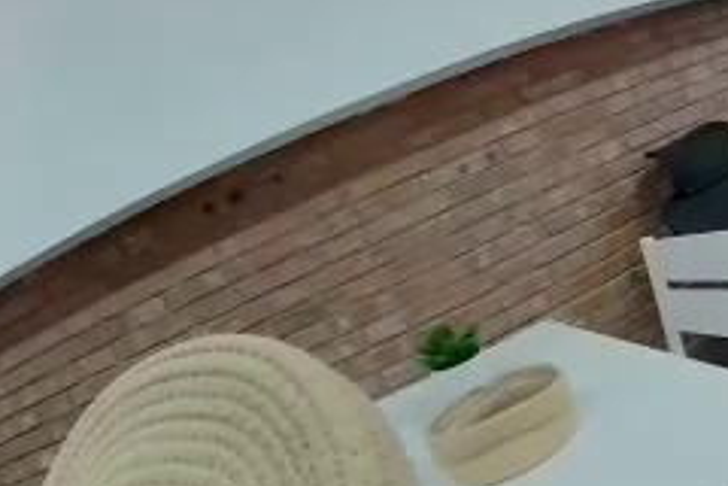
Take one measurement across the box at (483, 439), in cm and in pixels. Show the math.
Physical size ≈ 21.7 cm
Opposite edges: (434, 465), (575, 394)
Apparent size = √((575 − 434)² + (465 − 394)²) = 158 px
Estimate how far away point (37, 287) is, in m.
1.131
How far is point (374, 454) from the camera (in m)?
0.115
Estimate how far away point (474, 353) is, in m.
0.830
